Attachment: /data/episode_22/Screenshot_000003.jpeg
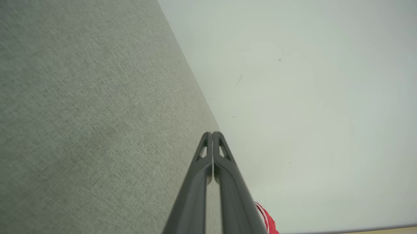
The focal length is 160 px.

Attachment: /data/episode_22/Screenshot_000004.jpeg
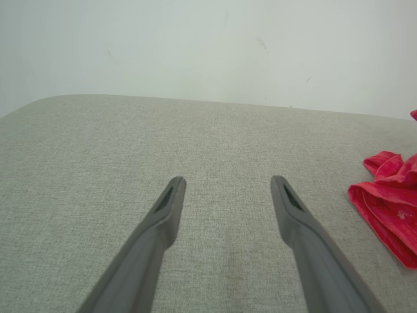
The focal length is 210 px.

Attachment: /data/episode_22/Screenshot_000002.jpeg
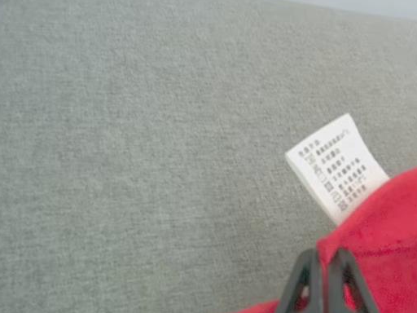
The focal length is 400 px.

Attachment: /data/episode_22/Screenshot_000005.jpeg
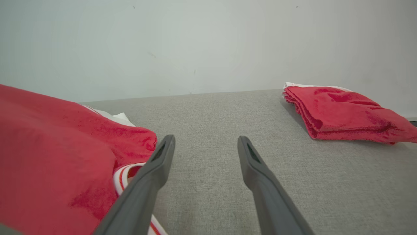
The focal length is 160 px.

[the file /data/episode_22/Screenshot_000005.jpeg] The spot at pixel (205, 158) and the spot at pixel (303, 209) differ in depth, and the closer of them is the spot at pixel (303, 209).
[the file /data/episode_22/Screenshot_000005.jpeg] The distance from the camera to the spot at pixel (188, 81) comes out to 69 centimeters.
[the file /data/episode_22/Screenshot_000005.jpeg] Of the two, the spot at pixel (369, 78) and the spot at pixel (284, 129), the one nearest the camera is the spot at pixel (284, 129).
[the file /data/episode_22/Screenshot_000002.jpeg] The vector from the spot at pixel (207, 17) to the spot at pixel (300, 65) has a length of 7 centimeters.
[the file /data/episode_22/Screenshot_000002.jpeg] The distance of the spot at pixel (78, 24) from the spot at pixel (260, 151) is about 13 centimeters.
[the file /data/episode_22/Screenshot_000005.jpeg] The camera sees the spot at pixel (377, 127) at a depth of 21 centimeters.
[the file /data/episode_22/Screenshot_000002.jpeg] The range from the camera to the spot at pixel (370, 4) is 64 centimeters.
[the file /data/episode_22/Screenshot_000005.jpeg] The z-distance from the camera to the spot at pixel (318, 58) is 63 centimeters.
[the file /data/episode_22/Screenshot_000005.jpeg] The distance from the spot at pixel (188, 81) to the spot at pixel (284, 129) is 51 centimeters.
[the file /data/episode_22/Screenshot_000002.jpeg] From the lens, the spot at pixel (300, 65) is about 27 centimeters away.
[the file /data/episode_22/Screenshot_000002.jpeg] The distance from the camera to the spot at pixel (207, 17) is 30 centimeters.
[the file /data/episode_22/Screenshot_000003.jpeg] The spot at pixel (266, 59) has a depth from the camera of 46 centimeters.
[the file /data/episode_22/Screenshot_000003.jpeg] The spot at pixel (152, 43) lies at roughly 23 centimeters from the camera.
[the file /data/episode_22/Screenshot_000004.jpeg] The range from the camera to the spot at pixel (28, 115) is 35 centimeters.
